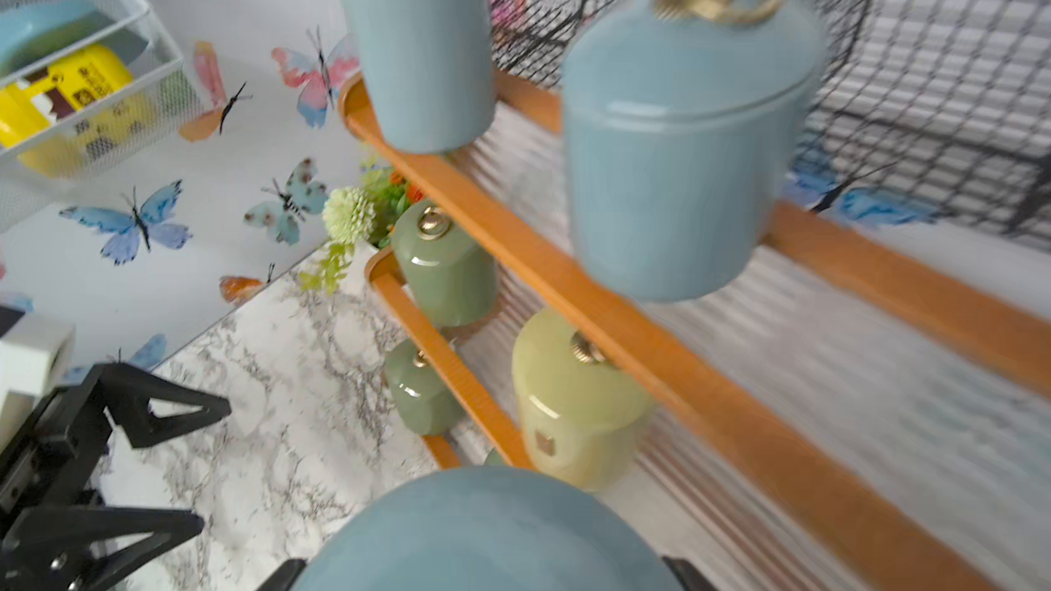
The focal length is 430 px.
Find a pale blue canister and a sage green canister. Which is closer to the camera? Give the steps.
Pale blue canister: pixel (692, 73), depth ~ 11.4 cm
Sage green canister: pixel (447, 265), depth ~ 30.2 cm
Comparison: 11.4 < 30.2
Closer to the camera: pale blue canister
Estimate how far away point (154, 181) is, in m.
0.589
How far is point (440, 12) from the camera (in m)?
0.207
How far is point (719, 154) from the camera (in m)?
0.119
